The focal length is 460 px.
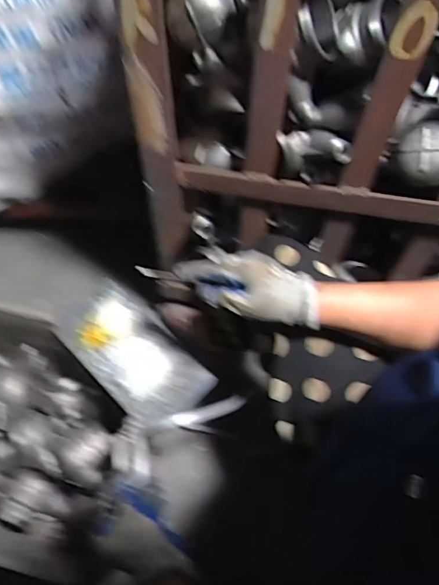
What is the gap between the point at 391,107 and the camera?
51.9 cm

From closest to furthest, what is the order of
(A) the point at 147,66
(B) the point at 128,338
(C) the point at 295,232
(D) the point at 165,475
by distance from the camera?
(A) the point at 147,66 < (B) the point at 128,338 < (C) the point at 295,232 < (D) the point at 165,475

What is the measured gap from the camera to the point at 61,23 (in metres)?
0.736

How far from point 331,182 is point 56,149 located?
0.585m

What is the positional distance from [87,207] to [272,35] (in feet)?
2.169

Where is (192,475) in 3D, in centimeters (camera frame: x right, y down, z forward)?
(-5.0, 34.0, 86.6)

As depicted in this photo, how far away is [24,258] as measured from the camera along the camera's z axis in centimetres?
111.3

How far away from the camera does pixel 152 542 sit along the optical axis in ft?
1.498

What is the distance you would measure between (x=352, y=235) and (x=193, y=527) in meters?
0.587

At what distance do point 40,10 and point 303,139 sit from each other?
1.506 ft

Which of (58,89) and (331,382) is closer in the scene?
(331,382)

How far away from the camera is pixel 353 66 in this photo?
561mm

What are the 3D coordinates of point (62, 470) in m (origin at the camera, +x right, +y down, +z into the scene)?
(-0.251, 0.285, 0.746)

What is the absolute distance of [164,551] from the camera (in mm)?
453

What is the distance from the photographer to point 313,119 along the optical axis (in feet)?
1.882

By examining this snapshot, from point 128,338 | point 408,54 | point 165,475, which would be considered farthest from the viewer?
point 165,475

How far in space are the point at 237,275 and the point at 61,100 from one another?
0.561 meters

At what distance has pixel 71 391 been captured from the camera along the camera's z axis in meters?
0.760

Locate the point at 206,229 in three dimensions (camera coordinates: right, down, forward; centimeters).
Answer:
(-2.0, -9.9, 73.0)

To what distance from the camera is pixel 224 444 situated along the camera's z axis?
2.878 ft

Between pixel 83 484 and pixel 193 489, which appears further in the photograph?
pixel 193 489

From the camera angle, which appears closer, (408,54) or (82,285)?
(408,54)

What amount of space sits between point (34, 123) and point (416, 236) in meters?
0.689
